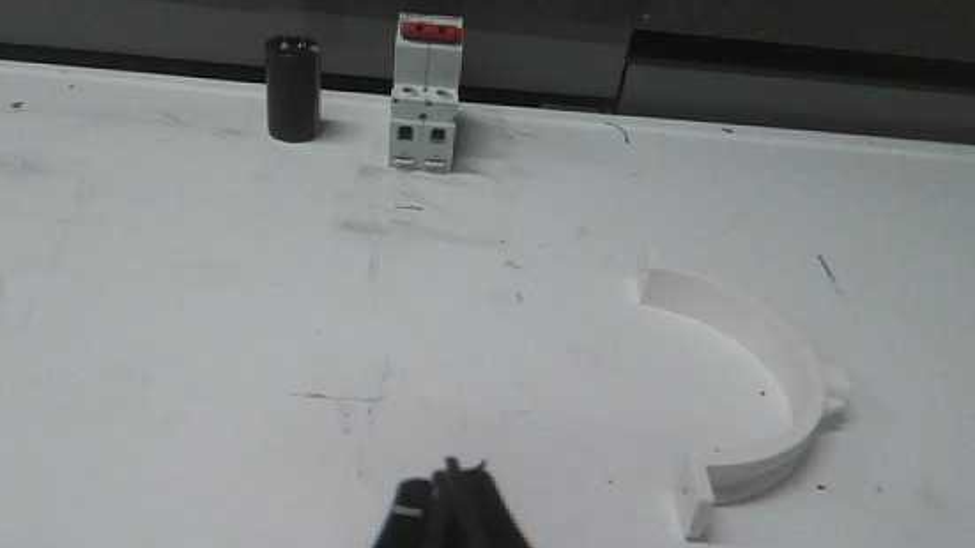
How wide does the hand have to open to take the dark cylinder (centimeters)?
2.9 cm wide.
